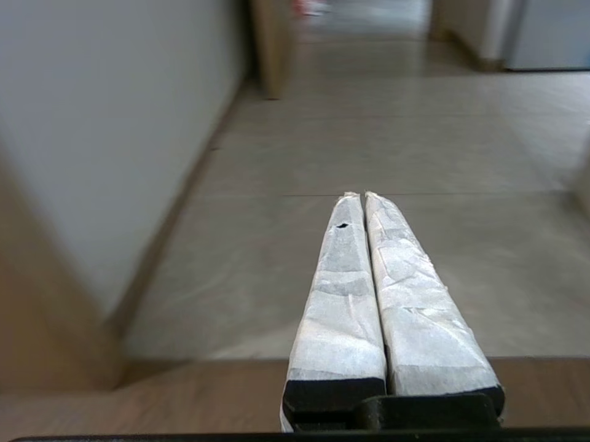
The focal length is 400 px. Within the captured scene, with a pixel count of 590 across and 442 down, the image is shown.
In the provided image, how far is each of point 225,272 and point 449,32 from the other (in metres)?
2.410

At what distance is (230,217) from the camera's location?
1.267 meters

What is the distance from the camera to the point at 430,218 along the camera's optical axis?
118.9 cm

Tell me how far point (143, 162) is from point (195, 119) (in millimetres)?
416

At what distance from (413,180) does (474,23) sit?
4.865 feet

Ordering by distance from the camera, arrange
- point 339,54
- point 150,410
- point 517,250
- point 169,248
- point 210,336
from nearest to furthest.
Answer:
point 150,410 → point 210,336 → point 517,250 → point 169,248 → point 339,54

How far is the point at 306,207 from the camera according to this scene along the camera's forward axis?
1279 mm

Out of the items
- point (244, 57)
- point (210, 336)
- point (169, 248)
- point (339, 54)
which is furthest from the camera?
point (339, 54)

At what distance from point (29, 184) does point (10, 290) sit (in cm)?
17.3

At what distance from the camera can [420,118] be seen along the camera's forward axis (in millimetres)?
1736

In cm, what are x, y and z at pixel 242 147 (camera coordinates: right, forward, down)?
(-20.6, 162.1, -29.1)

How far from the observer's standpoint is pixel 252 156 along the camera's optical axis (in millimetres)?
1562

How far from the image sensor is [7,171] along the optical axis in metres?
0.650

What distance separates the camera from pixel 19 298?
670 millimetres

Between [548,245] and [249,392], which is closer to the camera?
[249,392]

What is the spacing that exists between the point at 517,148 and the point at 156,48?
1301 mm

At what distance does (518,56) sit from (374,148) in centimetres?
115.4

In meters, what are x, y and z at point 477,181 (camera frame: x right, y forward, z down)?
(0.624, 1.324, -0.135)

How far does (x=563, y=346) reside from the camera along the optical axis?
81.8cm

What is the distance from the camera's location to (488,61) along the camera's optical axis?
2103 mm

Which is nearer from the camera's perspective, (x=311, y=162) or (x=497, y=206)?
(x=497, y=206)

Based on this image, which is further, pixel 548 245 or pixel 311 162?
pixel 311 162

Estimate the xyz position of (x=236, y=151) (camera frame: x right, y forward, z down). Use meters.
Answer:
(-0.224, 1.596, -0.272)
